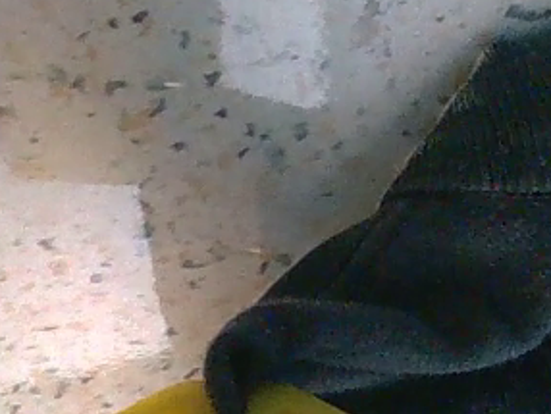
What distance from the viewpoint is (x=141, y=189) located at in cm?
11.2

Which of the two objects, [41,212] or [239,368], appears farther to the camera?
[41,212]

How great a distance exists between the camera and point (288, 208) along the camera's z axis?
120mm

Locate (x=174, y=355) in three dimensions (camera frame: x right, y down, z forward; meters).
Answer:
(-0.018, 0.026, 0.132)

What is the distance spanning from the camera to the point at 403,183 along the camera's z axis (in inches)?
4.41

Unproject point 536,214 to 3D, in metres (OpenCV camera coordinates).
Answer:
(0.037, 0.001, 0.110)

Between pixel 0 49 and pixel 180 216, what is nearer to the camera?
pixel 0 49

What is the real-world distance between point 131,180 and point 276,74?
2.6 cm

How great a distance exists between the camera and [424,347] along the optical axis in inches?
4.10

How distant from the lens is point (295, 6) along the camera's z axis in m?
0.101

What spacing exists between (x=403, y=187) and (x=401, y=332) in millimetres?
22

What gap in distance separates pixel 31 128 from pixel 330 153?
1.77 inches

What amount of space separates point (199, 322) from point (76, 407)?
0.090ft

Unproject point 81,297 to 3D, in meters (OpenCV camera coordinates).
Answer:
(-0.031, 0.014, 0.120)

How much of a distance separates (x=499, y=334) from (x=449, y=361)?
0.40 inches

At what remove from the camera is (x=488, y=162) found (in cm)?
10.7

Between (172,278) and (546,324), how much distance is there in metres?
0.058

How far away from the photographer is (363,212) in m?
0.125

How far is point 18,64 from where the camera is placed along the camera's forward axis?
95 mm

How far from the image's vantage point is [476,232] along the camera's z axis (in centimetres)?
10.9

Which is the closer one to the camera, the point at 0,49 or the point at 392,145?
the point at 0,49
